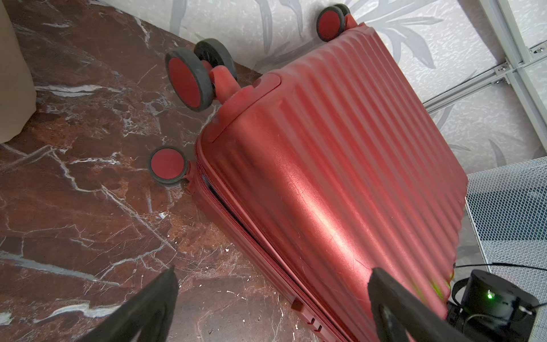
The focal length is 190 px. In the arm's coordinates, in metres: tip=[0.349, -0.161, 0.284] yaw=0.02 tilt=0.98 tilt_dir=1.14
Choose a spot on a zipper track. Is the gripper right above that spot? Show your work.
Zipper track: at (232, 214)
Spot straight below the gripper: (181, 260)
Error right in the picture ~ 0.023 m
Error up in the picture ~ 0.049 m
Picture right, in the arm's axes = (cos(yaw), sin(yaw)) = (cos(0.02), sin(0.02)) = (1.000, 0.020)
Picture up, in the arm's axes = (-sin(yaw), cos(yaw)) = (-0.020, 1.000)
Move = error right * picture right + error up * picture up = 0.023 * (1.000, 0.020) + 0.049 * (-0.020, 1.000) = (0.022, 0.049) m
Target = tip + move = (0.349, -0.161) + (0.022, 0.049) = (0.371, -0.112) m
Distance to move = sqrt(0.022**2 + 0.049**2) = 0.054 m
Lined up (within 0.02 m)? 0.054 >= 0.02, so no
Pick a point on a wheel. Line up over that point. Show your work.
Wheel: at (191, 74)
Spot straight below the gripper: (181, 260)
Error right in the picture ~ -0.049 m (measured in the arm's xy plane; from this camera angle, the point appears right of the landing spot)
Error up in the picture ~ 0.149 m
Picture right, in the arm's axes = (cos(yaw), sin(yaw)) = (cos(0.02), sin(0.02)) = (1.000, 0.020)
Picture up, in the arm's axes = (-sin(yaw), cos(yaw)) = (-0.020, 1.000)
Move = error right * picture right + error up * picture up = -0.049 * (1.000, 0.020) + 0.149 * (-0.020, 1.000) = (-0.052, 0.148) m
Target = tip + move = (0.349, -0.161) + (-0.052, 0.148) = (0.297, -0.013) m
Distance to move = sqrt((-0.052)**2 + 0.148**2) = 0.157 m
Lined up already (within 0.02 m)? 0.157 >= 0.02, so no
